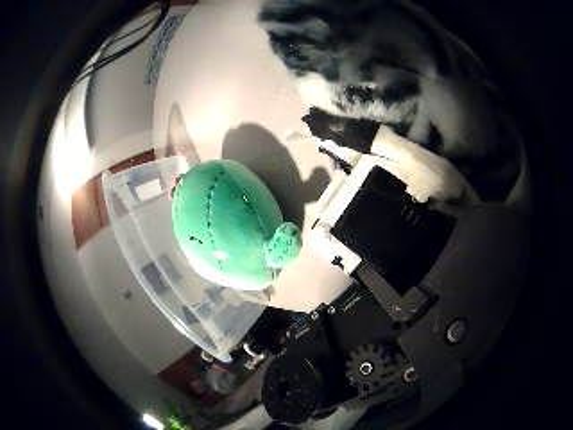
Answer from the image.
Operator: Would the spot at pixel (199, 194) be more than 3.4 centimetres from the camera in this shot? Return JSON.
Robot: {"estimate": true}
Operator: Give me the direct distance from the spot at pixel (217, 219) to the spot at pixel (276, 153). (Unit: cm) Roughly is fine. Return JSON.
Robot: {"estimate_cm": 8}
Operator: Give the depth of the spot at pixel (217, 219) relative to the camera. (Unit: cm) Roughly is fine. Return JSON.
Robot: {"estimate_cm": 8}
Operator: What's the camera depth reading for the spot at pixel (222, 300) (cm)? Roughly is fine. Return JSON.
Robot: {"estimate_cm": 22}
